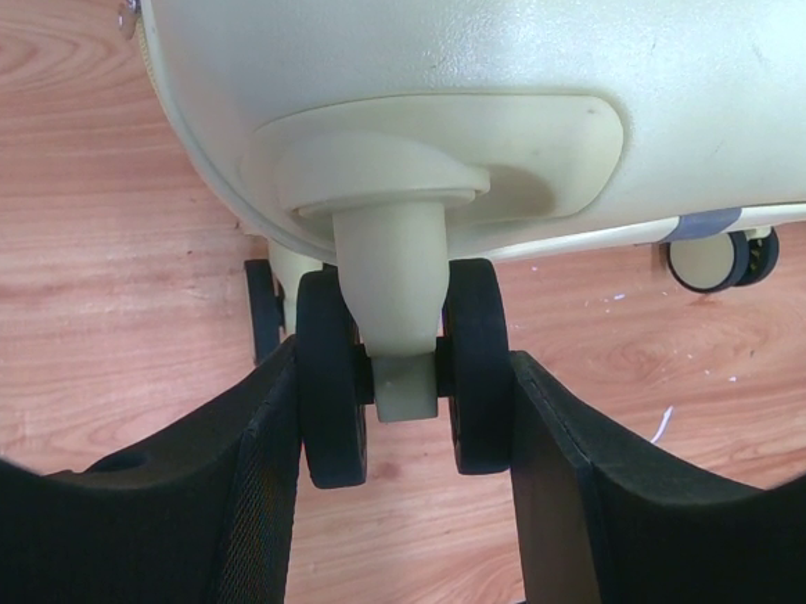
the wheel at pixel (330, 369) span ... 0.048 m
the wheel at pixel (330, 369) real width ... 0.014 m
